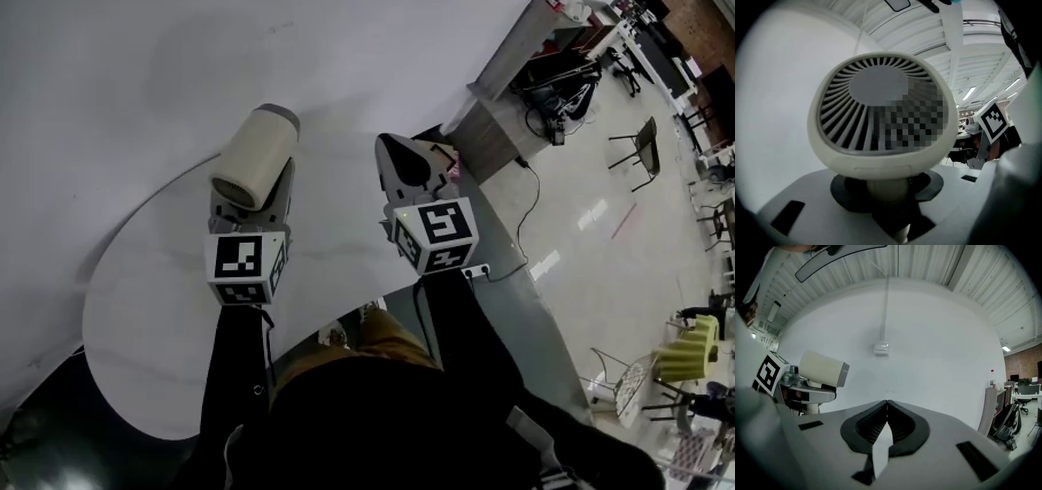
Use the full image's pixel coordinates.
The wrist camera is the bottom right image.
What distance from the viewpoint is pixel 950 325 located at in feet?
1.52

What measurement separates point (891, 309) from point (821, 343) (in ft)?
2.22

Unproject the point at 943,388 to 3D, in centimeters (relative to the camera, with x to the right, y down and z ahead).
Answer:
(35.9, 14.2, 40.9)

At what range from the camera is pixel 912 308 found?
50.1cm

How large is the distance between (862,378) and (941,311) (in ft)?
2.90

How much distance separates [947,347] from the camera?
0.44m

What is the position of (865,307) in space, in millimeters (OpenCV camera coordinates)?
(-207, -543, 529)

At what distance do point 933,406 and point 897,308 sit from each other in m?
0.78

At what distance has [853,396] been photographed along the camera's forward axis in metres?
0.44

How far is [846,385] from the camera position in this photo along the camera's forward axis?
448 millimetres

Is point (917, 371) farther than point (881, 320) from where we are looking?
No

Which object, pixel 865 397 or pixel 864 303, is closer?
pixel 865 397

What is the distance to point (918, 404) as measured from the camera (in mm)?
406

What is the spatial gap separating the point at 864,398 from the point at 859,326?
52.0cm

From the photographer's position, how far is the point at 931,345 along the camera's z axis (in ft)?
1.48

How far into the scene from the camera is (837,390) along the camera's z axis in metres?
0.45
